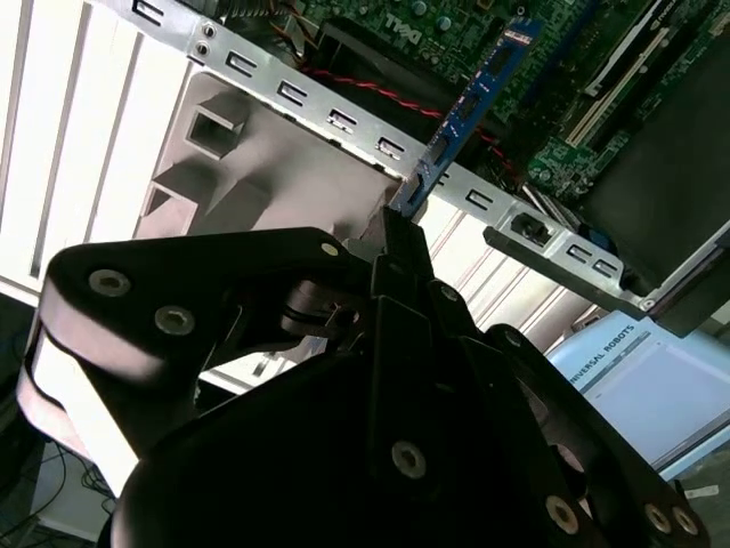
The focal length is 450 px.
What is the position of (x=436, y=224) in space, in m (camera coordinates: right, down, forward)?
(0.061, -0.040, 0.380)

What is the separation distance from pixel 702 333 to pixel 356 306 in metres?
0.415

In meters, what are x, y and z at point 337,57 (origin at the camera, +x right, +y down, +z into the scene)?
(-0.011, -0.086, 0.181)

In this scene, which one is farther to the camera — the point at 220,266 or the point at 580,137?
the point at 580,137

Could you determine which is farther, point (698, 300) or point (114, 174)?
point (114, 174)

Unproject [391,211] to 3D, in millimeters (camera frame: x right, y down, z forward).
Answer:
(10, -21, 158)

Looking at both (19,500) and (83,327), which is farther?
(19,500)

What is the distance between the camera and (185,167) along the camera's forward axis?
36.4cm

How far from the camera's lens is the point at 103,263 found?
3.02 inches

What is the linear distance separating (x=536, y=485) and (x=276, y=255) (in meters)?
0.066

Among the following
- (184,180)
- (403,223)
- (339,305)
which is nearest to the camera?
(339,305)

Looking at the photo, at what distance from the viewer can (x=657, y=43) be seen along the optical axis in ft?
0.922

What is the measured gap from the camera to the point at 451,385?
95mm

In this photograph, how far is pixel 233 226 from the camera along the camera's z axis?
306 mm

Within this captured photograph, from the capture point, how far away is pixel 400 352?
0.280 ft

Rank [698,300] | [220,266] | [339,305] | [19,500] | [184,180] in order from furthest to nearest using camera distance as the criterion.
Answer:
[19,500] > [184,180] > [698,300] > [339,305] > [220,266]

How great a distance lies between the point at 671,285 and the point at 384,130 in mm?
154

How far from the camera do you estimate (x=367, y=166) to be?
14.00 inches

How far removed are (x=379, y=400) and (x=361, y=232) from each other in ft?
1.034

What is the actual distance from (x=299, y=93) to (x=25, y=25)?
0.930ft

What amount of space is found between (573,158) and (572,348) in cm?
16.1

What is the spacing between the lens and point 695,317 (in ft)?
0.697

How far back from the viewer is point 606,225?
311mm
